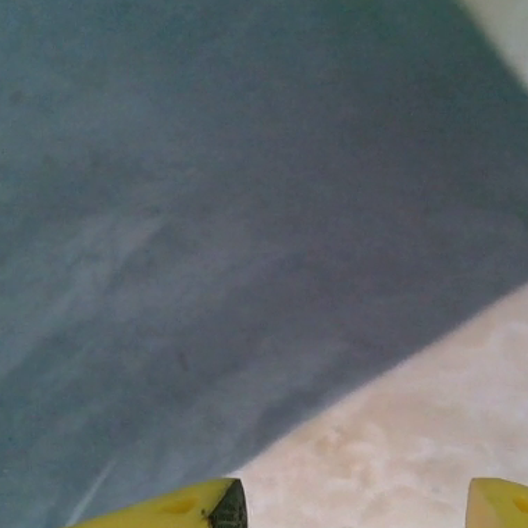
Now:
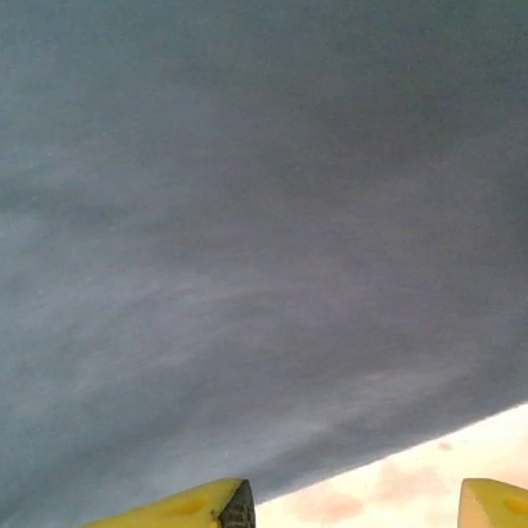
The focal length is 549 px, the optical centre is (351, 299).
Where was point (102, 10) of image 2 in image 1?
[400, 319]
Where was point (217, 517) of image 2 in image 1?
on the gripper
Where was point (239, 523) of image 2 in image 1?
on the gripper
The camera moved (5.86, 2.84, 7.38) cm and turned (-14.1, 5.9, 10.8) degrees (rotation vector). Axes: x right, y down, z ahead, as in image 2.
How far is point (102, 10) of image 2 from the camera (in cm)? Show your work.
Same point in image 1: (400, 319)
Lens distortion: small
With the camera's turn undone = (400, 319) rotated by (14.1, -5.9, -10.8) degrees = (334, 179)
Disparity in x = 334 - 102 = 232 px
Pixels from centre = 334 - 351 = -17 px
Depth = (focal length * move right - pixels from centre * move ahead) / disparity = (549 * 5.86 - (-17) * 7.38) / 232 = (3217.14 - (-125.46)) / 232 = 3342.6 / 232 = 14.4 cm
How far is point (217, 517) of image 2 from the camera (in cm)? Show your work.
Same point in image 1: it moves with the camera, so can't triangulate
Depth by eye ~ 7.5 cm
